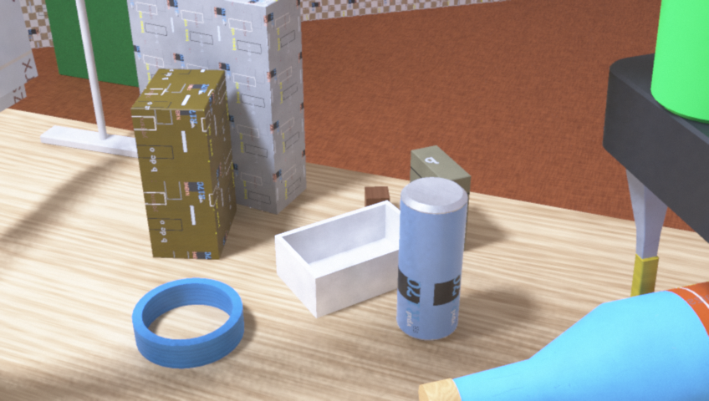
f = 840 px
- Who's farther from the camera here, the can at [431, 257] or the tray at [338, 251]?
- The tray
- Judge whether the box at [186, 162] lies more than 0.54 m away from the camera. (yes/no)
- Yes
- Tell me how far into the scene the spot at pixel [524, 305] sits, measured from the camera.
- 0.752 m
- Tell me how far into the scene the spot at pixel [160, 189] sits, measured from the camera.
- 0.775 m
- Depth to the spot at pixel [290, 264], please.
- 0.756 m
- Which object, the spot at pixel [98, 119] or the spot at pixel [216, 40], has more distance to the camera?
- The spot at pixel [98, 119]
